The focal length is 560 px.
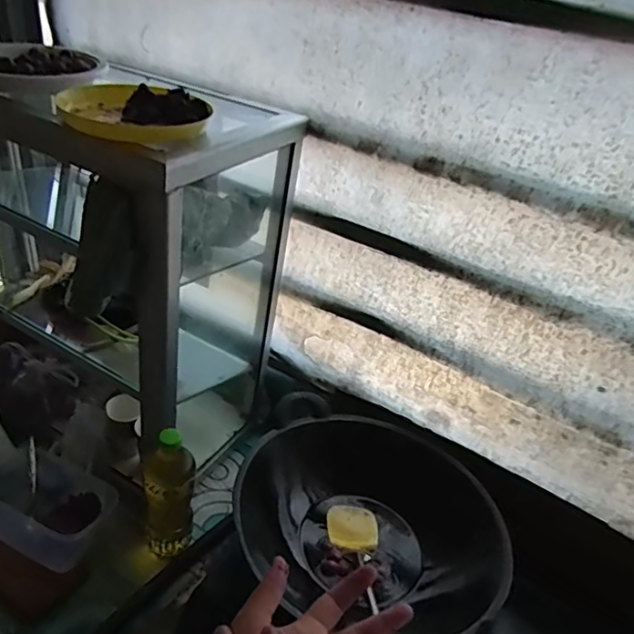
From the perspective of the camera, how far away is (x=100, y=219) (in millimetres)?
616

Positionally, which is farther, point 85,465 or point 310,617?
point 85,465

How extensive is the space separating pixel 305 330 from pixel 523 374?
0.345 metres

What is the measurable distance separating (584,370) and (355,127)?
42.3 cm

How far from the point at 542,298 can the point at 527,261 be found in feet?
0.161

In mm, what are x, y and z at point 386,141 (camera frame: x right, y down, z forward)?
(82, -218, 765)

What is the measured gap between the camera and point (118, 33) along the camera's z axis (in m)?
0.890

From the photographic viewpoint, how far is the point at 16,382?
932 mm

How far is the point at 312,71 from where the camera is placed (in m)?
0.779

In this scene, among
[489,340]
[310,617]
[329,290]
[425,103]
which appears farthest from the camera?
[329,290]

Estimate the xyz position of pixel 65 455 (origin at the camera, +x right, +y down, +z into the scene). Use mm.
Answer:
(-426, 235, 877)

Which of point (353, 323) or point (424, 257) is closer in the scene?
point (424, 257)

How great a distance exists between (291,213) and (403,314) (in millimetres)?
228

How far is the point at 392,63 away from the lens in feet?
2.406

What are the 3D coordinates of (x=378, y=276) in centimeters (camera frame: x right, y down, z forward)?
(8.5, -5.5, 86.8)

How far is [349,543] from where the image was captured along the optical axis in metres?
0.778

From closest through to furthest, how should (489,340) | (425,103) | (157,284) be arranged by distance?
(157,284), (425,103), (489,340)

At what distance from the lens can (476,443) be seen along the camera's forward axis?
2.942 ft

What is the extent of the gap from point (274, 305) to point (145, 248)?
36.0cm

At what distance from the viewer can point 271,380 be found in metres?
1.050

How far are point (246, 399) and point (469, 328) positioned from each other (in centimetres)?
42.2

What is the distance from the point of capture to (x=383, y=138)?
2.512ft

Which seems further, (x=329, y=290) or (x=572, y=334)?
(x=329, y=290)
